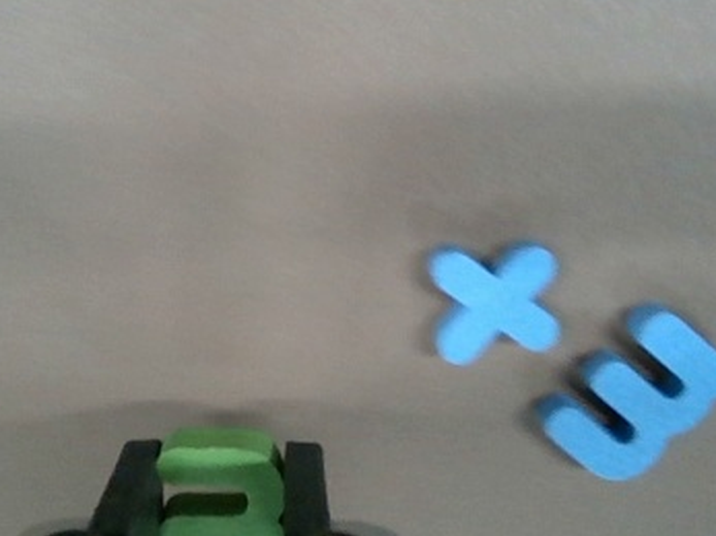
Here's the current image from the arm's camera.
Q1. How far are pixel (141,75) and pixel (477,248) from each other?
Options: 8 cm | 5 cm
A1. 8 cm

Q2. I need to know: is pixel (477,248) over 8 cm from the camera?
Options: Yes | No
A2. Yes

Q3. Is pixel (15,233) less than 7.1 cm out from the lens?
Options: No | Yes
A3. No

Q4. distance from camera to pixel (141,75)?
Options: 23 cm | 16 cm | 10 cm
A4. 16 cm

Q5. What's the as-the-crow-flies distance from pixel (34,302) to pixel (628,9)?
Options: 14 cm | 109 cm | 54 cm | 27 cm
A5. 14 cm

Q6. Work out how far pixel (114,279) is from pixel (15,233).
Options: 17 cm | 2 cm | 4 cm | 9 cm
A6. 2 cm

